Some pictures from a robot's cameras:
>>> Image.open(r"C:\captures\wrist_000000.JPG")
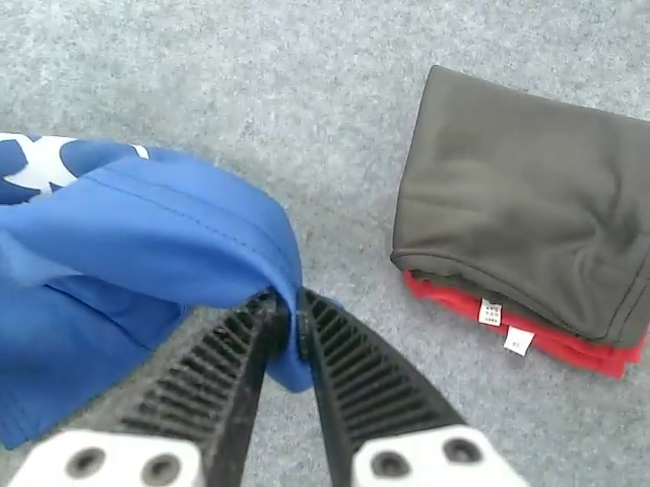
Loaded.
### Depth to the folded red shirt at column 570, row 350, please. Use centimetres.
~29.9 centimeters

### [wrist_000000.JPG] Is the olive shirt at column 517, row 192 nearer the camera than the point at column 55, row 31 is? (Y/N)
Y

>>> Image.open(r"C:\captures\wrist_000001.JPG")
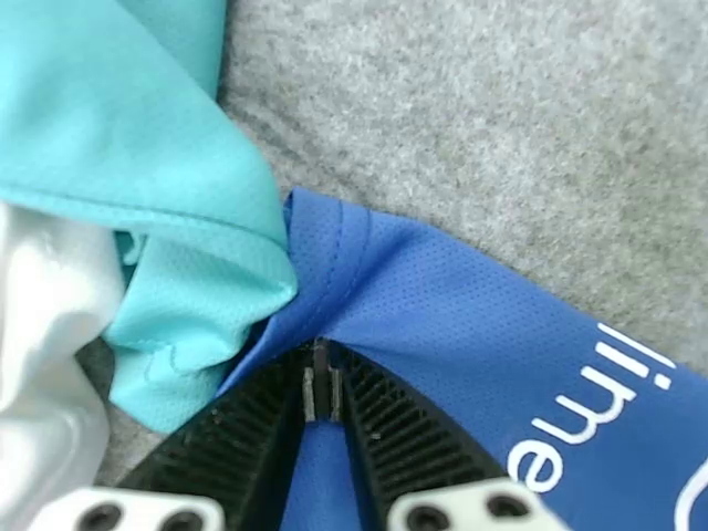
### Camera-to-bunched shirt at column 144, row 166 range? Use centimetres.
~8.0 centimeters

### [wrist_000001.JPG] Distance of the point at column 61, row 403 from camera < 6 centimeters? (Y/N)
N

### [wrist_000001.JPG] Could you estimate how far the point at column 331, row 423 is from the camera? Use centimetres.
~12.0 centimeters

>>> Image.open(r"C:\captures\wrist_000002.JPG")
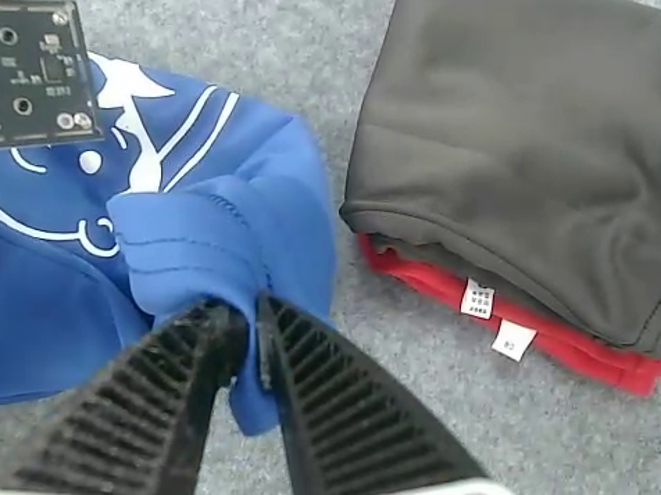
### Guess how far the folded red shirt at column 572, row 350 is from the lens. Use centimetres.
~29.7 centimeters

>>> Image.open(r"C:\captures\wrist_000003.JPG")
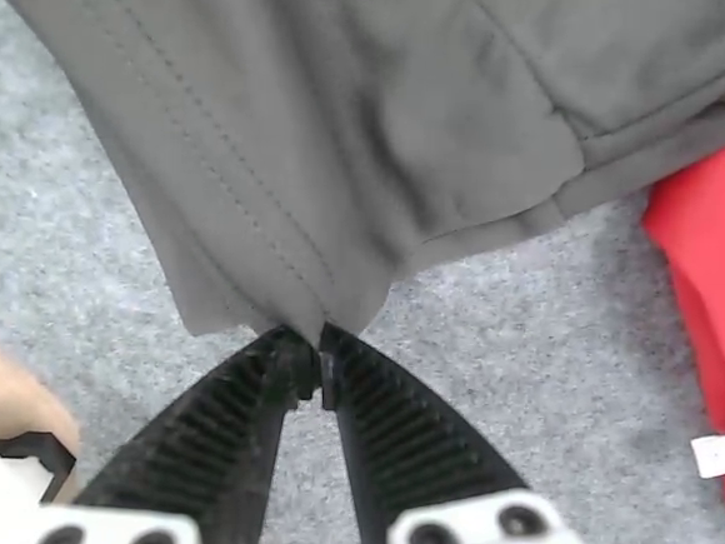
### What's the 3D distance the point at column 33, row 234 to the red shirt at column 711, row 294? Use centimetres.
~16.0 centimeters

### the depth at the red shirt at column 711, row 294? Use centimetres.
~12.7 centimeters

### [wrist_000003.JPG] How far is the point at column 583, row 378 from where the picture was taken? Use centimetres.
~17.3 centimeters

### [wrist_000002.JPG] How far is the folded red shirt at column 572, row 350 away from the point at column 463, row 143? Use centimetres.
~11.1 centimeters

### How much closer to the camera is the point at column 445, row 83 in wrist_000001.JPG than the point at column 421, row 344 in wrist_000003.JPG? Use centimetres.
4.6 centimeters

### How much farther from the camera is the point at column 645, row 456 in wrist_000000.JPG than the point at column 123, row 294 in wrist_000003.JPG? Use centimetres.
15.8 centimeters

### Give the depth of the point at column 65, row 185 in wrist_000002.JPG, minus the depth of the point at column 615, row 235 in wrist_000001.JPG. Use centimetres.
12.5 centimeters

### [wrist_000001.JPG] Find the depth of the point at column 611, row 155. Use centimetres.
~11.8 centimeters

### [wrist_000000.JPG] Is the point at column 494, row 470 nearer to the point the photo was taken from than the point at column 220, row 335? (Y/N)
Y

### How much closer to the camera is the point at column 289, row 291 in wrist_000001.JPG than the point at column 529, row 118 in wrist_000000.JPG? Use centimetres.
20.3 centimeters

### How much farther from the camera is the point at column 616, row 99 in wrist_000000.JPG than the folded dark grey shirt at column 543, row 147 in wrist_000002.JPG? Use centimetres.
8.0 centimeters

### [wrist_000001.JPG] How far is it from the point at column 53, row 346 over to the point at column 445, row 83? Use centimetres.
~9.9 centimeters

